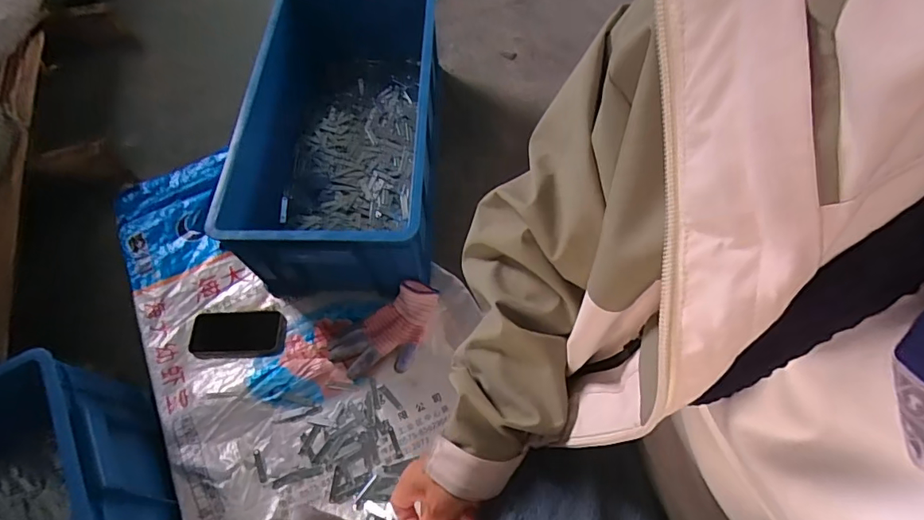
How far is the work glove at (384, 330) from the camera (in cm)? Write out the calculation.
Opposite edges: (346, 374), (438, 297)
Actual size across the line of sight ≈ 19.2 cm
Apparent size = sqrt((438 - 346)^2 + (374 - 297)^2) = 120 px
Focal length ≈ 480 px
Depth = focal length * actual size / apparent size = 480 * 19.2 / 120 = 76.8 cm
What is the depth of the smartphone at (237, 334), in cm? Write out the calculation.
Opposite edges: (189, 337), (286, 333)
Actual size across the line of sight ≈ 16.2 cm
Apparent size = sqrt((286 - 189)^2 + (337 - 333)^2) = 97 px
Depth = focal length * actual size / apparent size = 480 * 16.2 / 97 = 80.2 cm
